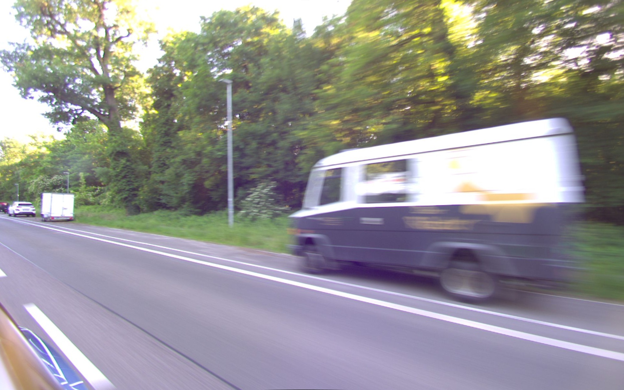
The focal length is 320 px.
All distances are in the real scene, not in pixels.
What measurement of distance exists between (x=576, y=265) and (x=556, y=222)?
566 mm

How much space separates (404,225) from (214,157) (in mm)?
17149

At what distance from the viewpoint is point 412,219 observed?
5.65 m

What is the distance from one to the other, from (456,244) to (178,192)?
25.8 m

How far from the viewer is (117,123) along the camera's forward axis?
30.9m

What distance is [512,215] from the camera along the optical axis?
4641mm

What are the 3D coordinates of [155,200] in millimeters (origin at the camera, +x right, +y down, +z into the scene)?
(-14286, 576, 30527)

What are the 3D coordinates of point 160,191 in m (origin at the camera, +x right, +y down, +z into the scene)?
(-13.92, -0.20, 30.68)

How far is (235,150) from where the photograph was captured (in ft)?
71.5

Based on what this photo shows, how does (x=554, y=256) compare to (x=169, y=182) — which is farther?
(x=169, y=182)

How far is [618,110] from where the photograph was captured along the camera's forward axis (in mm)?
8116

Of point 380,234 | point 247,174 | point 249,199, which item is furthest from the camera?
point 249,199

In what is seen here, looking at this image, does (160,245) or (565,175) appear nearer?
(565,175)

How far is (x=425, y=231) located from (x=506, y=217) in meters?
1.20

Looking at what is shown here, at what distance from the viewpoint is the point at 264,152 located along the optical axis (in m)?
21.5

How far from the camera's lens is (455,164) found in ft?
17.2

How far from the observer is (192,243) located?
13147 millimetres

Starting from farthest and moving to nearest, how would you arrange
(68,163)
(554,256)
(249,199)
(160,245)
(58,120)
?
(68,163) > (58,120) > (249,199) > (160,245) > (554,256)

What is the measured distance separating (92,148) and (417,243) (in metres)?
55.4

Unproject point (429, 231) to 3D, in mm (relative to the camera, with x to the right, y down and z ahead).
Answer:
(2023, 603, 5375)

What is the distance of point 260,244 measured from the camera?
11962mm

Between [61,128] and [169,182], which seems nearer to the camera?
[169,182]

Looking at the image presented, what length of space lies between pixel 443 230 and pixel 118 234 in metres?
17.0
